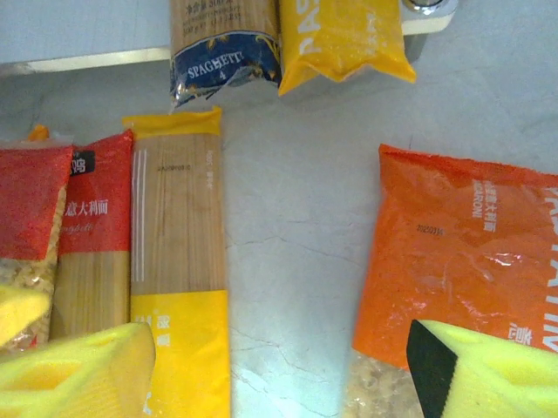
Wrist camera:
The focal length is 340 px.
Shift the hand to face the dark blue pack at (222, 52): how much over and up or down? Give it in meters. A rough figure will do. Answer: 0.03m to the left, 0.07m up
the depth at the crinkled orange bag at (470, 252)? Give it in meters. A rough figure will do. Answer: 0.21m
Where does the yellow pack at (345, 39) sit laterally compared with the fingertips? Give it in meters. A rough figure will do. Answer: 0.04m to the right
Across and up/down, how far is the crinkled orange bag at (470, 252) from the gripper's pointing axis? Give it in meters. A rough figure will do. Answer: 0.12m to the right, 0.04m down
